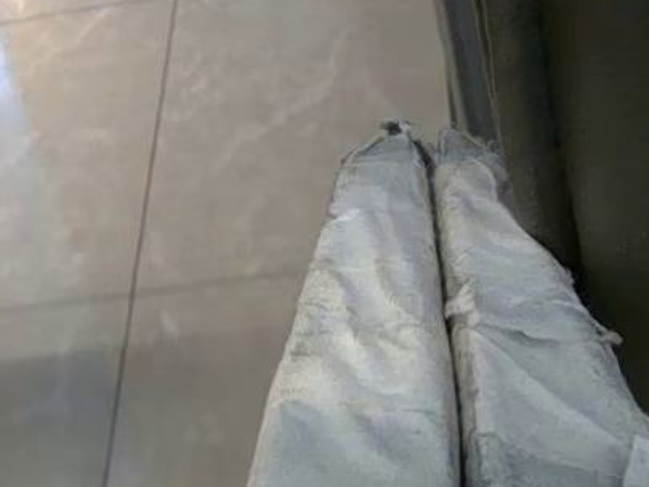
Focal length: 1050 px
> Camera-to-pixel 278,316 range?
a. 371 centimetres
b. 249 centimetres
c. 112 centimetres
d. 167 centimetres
c
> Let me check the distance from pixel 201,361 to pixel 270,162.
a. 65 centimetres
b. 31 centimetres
b
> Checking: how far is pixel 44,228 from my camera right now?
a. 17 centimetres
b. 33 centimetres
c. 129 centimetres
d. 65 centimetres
c
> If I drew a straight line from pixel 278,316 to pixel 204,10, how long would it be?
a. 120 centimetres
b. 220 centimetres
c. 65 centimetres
c
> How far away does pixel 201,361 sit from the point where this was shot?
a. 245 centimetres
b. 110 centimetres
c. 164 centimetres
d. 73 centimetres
b
